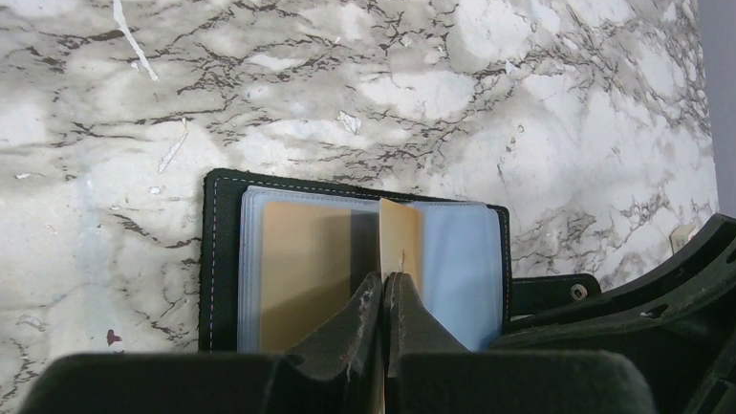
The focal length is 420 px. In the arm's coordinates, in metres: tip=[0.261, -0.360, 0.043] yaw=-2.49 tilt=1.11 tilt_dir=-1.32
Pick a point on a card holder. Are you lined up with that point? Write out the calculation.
Card holder: at (228, 182)
Spot straight below the gripper: (346, 280)
Gap right in the image: about -0.050 m
Gap up in the image: about 0.034 m
Image right, in the arm's axes = (cos(yaw), sin(yaw)) = (cos(-2.49), sin(-2.49)) = (-0.795, -0.606)
Image up, in the arm's axes = (-sin(yaw), cos(yaw)) = (0.606, -0.795)
Move = gap right * image right + gap up * image up = -0.050 * (-0.795, -0.606) + 0.034 * (0.606, -0.795) = (0.060, 0.003) m
Goal = tip + move = (0.261, -0.360) + (0.060, 0.003) = (0.321, -0.357) m
Length of the move = sqrt(0.060^2 + 0.003^2) = 0.060 m
Lined up (within 0.02 m)? 0.060 >= 0.02, so no
